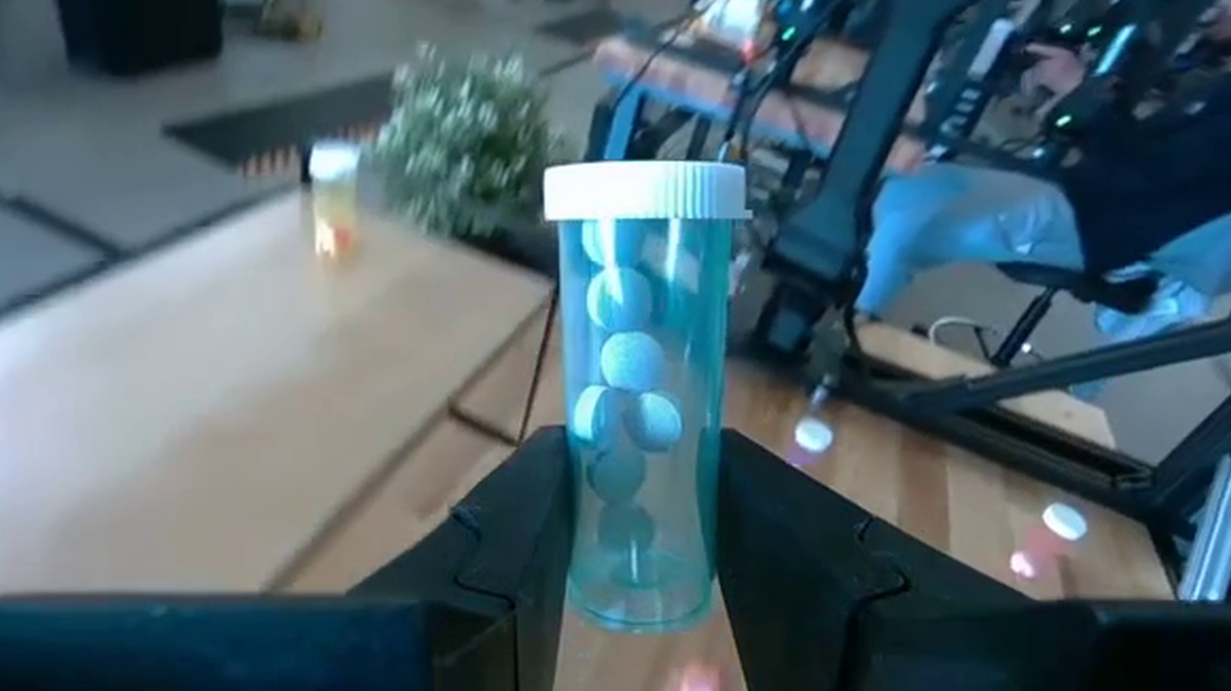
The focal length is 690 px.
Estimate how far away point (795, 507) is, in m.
0.077
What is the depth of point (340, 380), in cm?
33.7
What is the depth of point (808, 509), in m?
0.076
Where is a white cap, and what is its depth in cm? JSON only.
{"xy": [651, 189], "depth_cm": 8.5}
